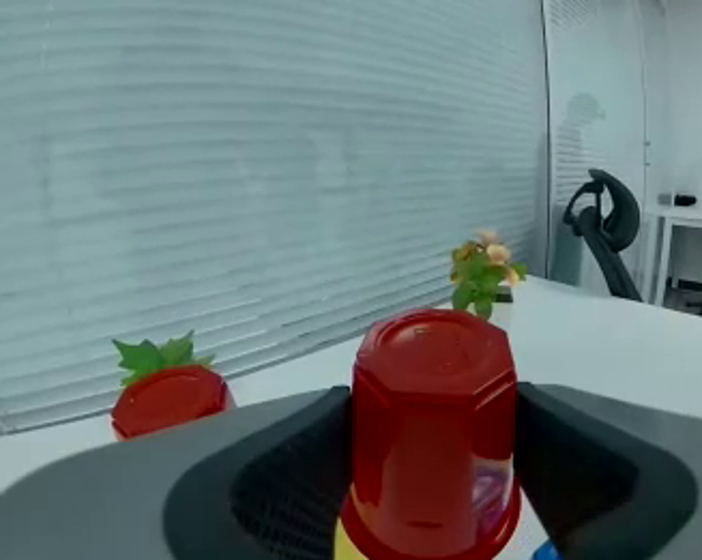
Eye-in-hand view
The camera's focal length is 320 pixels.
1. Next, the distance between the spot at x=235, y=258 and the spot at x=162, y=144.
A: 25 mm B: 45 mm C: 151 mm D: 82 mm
C: 151 mm
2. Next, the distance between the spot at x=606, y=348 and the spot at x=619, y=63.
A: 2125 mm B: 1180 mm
B: 1180 mm
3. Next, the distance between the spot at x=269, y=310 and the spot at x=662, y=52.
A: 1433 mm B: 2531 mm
B: 2531 mm
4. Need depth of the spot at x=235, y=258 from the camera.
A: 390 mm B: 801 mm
A: 390 mm
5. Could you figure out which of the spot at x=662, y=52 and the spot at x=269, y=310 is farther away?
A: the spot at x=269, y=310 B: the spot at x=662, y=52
B: the spot at x=662, y=52
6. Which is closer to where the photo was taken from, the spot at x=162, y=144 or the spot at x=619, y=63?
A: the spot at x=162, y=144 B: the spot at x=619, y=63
A: the spot at x=162, y=144
